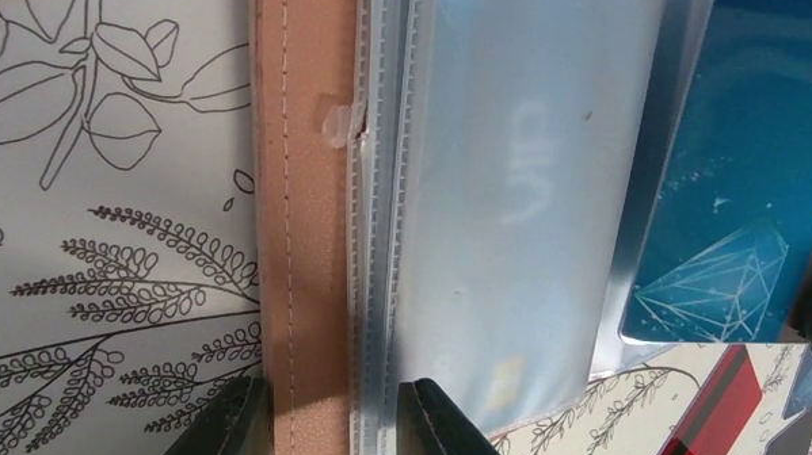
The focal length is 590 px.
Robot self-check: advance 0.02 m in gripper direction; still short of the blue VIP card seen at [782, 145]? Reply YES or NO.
YES.

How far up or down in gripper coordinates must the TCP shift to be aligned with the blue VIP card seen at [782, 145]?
Up: 0.035 m.

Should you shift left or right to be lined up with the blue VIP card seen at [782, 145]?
Right.

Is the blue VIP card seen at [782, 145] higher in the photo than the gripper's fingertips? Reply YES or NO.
YES.

